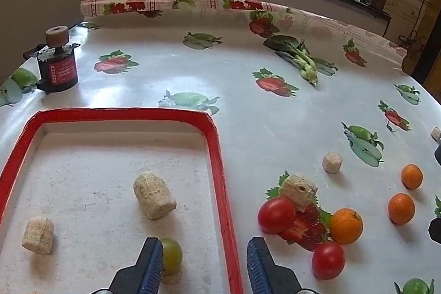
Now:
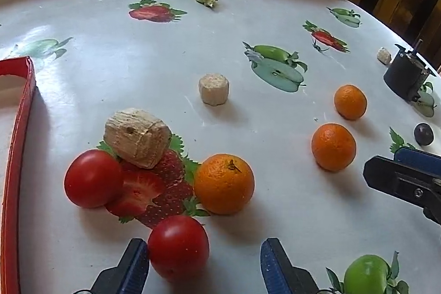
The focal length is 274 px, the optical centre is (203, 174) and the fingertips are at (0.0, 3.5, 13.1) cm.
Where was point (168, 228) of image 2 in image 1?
[328, 248]
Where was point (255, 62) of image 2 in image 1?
[351, 141]
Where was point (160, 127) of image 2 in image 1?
[316, 188]
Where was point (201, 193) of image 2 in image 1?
[336, 231]
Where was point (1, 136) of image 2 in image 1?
[187, 172]
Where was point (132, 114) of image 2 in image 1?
[301, 178]
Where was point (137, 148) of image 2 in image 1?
[304, 199]
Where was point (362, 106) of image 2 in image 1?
[419, 181]
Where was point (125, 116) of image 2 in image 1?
[297, 178]
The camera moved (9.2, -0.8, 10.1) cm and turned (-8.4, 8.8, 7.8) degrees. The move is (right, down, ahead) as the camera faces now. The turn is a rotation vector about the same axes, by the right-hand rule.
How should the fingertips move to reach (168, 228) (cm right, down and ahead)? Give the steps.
Same point in image 1: (328, 248)
Lens distortion: too large to triangulate
Depth by eye ≈ 12.4 cm
Right of the camera = (x - centre x) * depth / focal length = (168 - 203) * 12.4 / 274 = -1.6 cm
Down from the camera = (y - centre y) * depth / focal length = (228 - 174) * 12.4 / 274 = 2.4 cm
From the fingertips = (right, down, depth) - fingertips = (-1.6, 2.4, 12.4) - (0.0, 3.5, 13.1) = (-1.6, -1.1, -0.7) cm
Between the fingers? maybe
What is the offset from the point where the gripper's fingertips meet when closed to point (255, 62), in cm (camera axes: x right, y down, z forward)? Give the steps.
Same point in image 1: (351, 141)
Lens distortion: too large to triangulate
Depth by eye ≈ 26.9 cm
Right of the camera ≈ 5.5 cm
Down from the camera ≈ -11.9 cm
From the fingertips = (right, down, depth) - fingertips = (5.5, -11.9, 26.9) - (0.0, 3.5, 13.1) = (5.5, -15.4, 13.8) cm
Between the fingers? no
